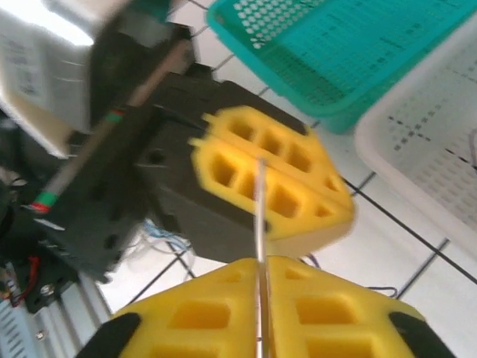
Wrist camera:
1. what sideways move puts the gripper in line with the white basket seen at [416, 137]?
right: 18.3 centimetres
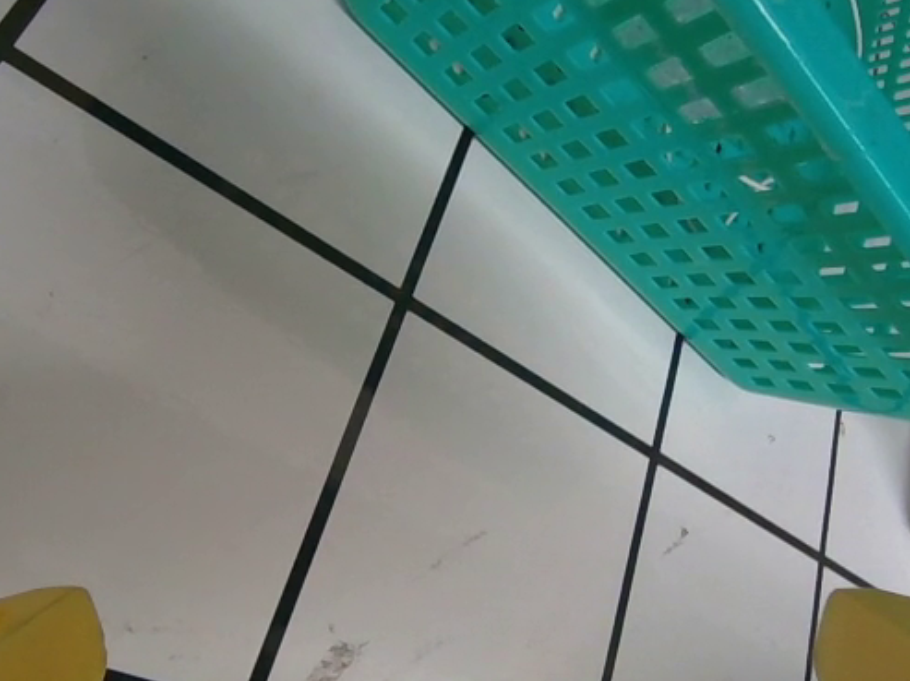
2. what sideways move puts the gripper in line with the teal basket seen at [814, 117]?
right: 5.4 centimetres
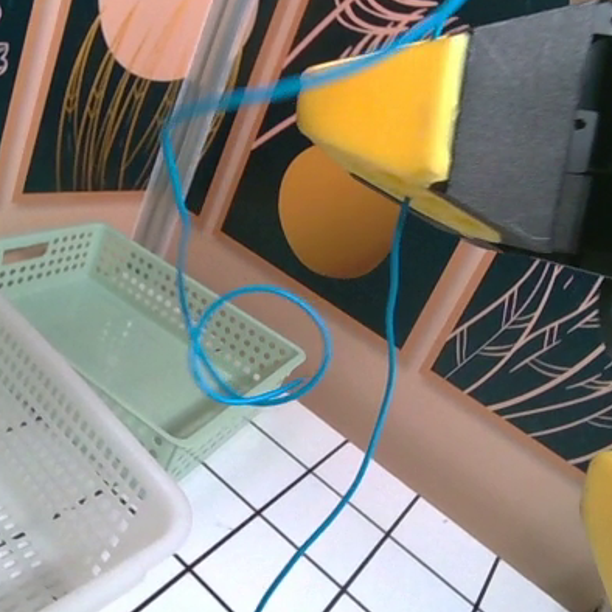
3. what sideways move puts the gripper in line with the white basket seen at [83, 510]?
left: 14.3 centimetres
